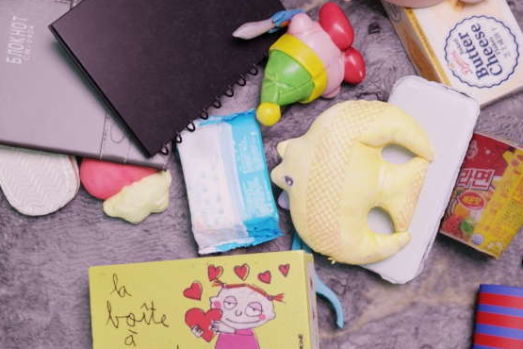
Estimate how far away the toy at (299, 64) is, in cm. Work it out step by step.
Edge pixels: (255, 110), (365, 72)
Real span ≈ 12.0 cm
Span in the image = √((365 − 255)² + (110 − 72)²) = 116 px
Focal length ≈ 860 px
Distance from the camera = focal length × real span ÷ span in the image = 860 × 12.0 ÷ 116 = 89.0 cm
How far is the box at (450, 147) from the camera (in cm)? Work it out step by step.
Edge pixels: (441, 84), (377, 274)
Real span ≈ 20.8 cm
Span in the image = √((441 − 377)² + (274 − 84)²) = 200 px
Distance from the camera = focal length × real span ÷ span in the image = 860 × 20.8 ÷ 200 = 89.4 cm
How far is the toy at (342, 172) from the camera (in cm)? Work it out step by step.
Edge pixels: (352, 99), (352, 264)
Real span ≈ 16.4 cm
Span in the image = 264 − 99 = 165 px
Distance from the camera = focal length × real span ÷ span in the image = 860 × 16.4 ÷ 165 = 85.5 cm
